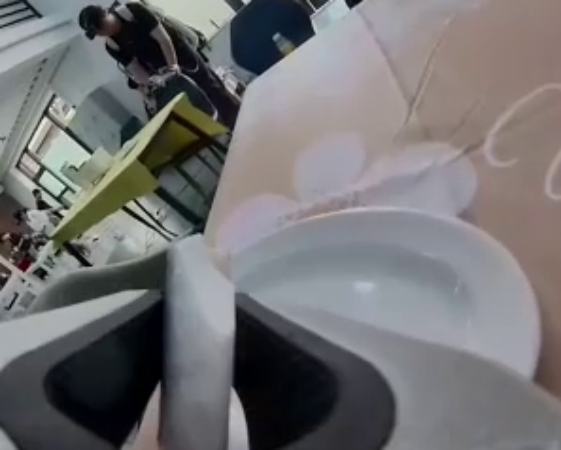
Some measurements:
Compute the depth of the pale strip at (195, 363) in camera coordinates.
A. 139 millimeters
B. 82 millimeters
B.
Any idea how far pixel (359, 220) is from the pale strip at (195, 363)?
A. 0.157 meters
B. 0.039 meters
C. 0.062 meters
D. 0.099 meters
D.
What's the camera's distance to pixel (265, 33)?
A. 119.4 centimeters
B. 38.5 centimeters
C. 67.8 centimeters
A.
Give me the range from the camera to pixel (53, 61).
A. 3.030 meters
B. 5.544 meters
A.
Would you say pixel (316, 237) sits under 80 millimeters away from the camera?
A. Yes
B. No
B.
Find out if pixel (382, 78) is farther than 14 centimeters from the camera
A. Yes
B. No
A.
